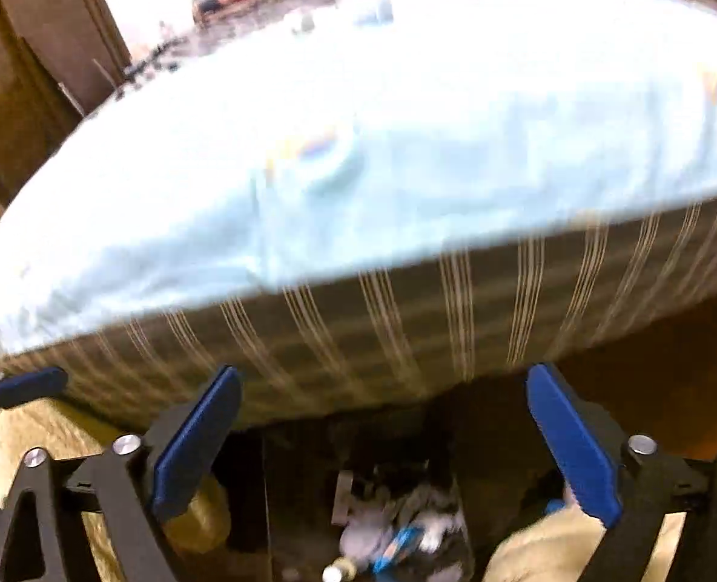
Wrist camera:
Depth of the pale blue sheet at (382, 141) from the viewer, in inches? That's 6.7 in.
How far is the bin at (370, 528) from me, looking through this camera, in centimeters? It's about 42.8 cm away.
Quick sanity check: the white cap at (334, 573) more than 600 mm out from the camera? no
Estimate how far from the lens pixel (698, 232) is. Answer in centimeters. I'd estimate 16.7 cm.
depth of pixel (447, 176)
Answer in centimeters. It's about 16.7 cm away.
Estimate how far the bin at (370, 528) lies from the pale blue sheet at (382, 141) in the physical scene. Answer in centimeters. They're about 47.0 cm apart.
